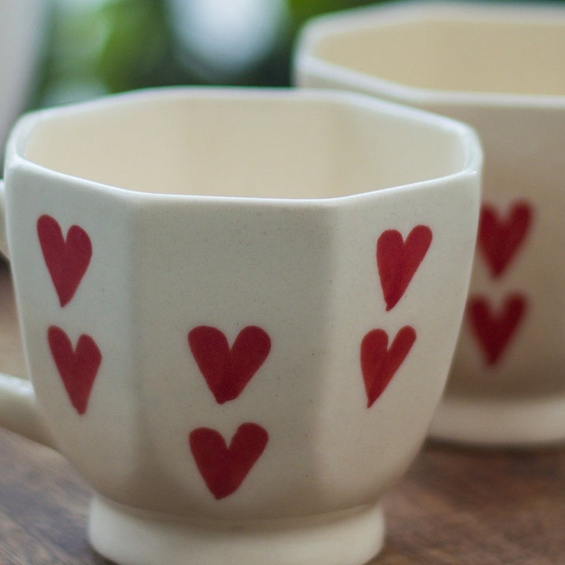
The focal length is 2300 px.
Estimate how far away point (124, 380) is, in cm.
40.6
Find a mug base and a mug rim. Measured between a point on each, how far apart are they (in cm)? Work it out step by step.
Mug base: pixel (236, 546), depth ~ 42.3 cm
Mug rim: pixel (247, 96), depth ~ 47.5 cm
Gap in the image plane ~ 8.5 cm
Depth gap = 47.5 - 42.3 = 5.2 cm
Total distance = sqrt(gap in the image plane**2 + depth gap**2) = sqrt(8.5**2 + 5.2**2) = 10.0 cm
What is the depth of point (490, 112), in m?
0.466
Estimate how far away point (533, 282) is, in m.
0.477
